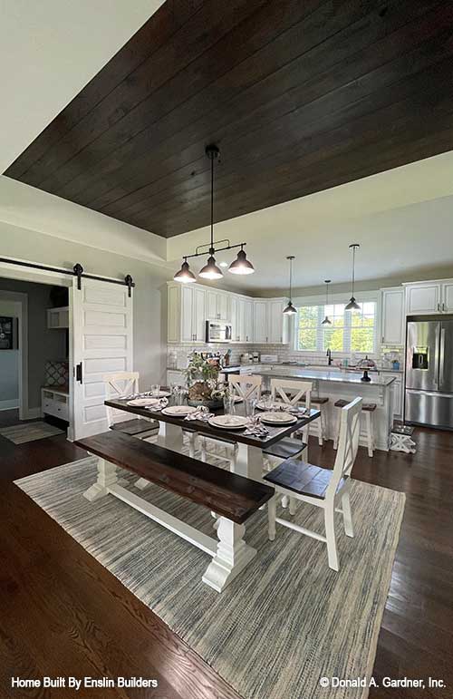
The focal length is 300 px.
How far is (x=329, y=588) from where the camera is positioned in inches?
69.4

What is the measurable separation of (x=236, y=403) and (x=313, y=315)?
5116 mm

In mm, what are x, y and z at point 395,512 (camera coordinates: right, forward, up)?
(1449, 2541, -1399)

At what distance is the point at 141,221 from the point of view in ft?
14.1

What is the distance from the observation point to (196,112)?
6.86ft

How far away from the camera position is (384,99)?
1.94m

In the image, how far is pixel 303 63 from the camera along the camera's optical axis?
1686mm

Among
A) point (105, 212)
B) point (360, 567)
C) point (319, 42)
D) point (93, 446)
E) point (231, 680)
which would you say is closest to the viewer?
point (231, 680)

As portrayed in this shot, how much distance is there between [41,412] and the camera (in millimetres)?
5480

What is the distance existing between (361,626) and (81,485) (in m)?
2.60

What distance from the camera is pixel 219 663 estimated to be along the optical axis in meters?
1.35

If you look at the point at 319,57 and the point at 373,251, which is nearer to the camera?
the point at 319,57

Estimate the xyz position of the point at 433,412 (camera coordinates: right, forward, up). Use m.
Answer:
(3.51, 5.02, -1.06)

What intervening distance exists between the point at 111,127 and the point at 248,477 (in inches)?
113

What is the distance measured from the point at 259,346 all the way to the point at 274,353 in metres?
0.47

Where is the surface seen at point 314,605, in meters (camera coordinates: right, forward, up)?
(0.49, 1.65, -1.42)

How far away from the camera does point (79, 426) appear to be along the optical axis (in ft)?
13.3

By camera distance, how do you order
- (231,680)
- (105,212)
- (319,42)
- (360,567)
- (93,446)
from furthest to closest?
(105,212)
(93,446)
(360,567)
(319,42)
(231,680)

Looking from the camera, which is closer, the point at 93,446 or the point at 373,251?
the point at 93,446

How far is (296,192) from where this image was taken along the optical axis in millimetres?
3273

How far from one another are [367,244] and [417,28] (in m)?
2.88

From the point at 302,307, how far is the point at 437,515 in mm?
5611

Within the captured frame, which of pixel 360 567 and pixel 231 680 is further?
pixel 360 567
